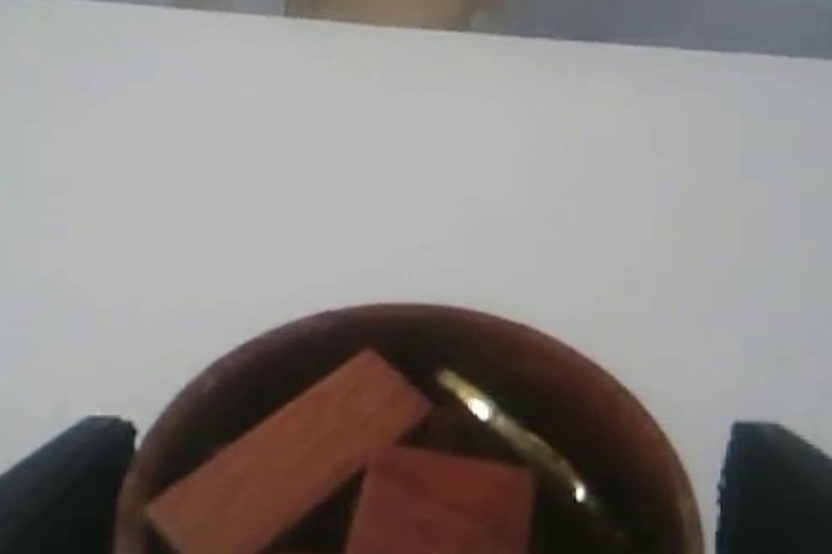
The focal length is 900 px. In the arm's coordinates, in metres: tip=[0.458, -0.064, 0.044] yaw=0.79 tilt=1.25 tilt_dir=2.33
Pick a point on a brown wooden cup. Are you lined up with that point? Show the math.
Brown wooden cup: pixel (403, 320)
Where the gripper would land if lowered straight down: (428, 469)
Offset right in the picture: about -0.005 m
Offset up in the picture: about 0.015 m
Picture right, in the arm's axes = (cos(yaw), sin(yaw)) = (cos(0.79), sin(0.79)) = (0.704, 0.710)
Picture up, in the arm's axes = (-sin(yaw), cos(yaw)) = (-0.710, 0.704)
Move = offset right * picture right + offset up * picture up = -0.005 * (0.704, 0.710) + 0.015 * (-0.710, 0.704) = (-0.014, 0.007) m
New position = tip + move = (0.458, -0.064) + (-0.014, 0.007) = (0.444, -0.057) m
Length of the move = sqrt((-0.014)^2 + 0.007^2) = 0.016 m
Lined up (within 0.02 m)? 0.016 < 0.02, so yes
